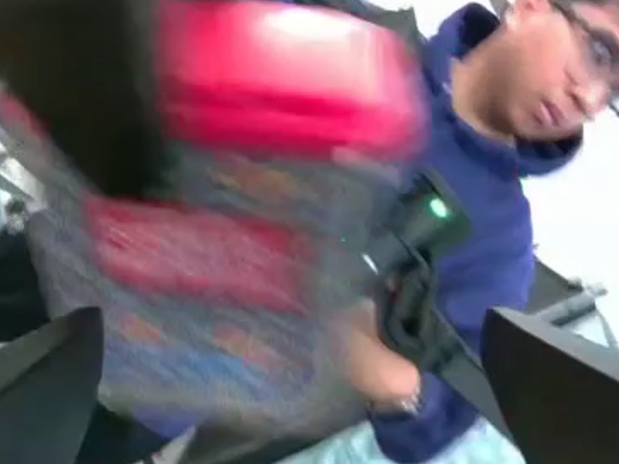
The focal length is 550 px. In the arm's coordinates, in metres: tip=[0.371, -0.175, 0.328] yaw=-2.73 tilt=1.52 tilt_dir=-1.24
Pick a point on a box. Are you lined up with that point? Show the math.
Box: at (206, 262)
Where the gripper would land if it went straight down: (289, 332)
Gap right in the image ≈ -0.023 m
Gap up in the image ≈ -0.002 m
Image right, in the arm's axes = (cos(yaw), sin(yaw)) = (cos(-2.73), sin(-2.73)) = (-0.916, -0.400)
Image up, in the arm's axes = (-sin(yaw), cos(yaw)) = (0.400, -0.916)
Move = gap right × image right + gap up × image up = -0.023 × (-0.916, -0.400) + (-0.002) × (0.400, -0.916) = (0.020, 0.011) m
Goal = tip + move = (0.371, -0.175) + (0.020, 0.011) = (0.391, -0.164) m
Length of the move = √(0.020² + 0.011²) = 0.023 m
Lined up (within 0.02 m)? 0.023 ≥ 0.02, so no
